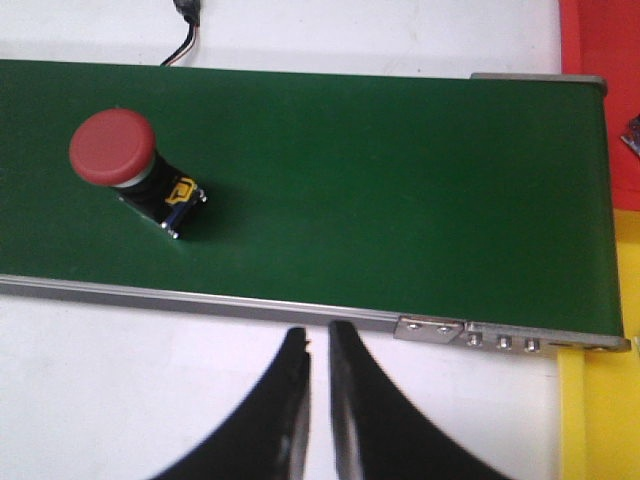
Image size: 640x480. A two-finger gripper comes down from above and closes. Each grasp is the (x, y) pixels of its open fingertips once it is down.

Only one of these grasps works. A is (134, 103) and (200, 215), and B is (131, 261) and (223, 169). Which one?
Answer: A

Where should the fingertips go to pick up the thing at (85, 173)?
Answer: [[89, 214], [186, 133]]

